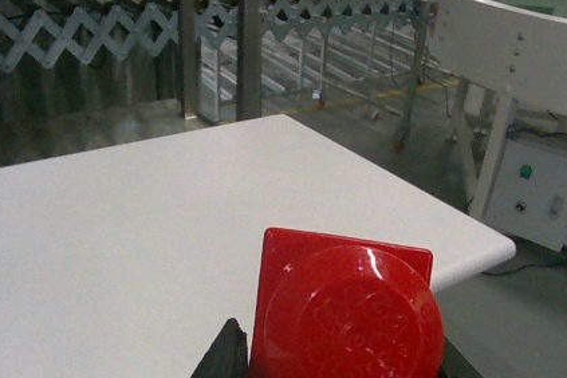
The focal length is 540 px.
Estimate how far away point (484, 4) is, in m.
1.594
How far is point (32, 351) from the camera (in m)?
0.445
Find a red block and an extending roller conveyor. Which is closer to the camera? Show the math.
Red block: pixel (343, 329), depth ≈ 8.0 cm
Extending roller conveyor: pixel (110, 19), depth ≈ 166.9 cm
Comparison: 8.0 < 166.9
Closer to the camera: red block
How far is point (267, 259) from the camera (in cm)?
9.4
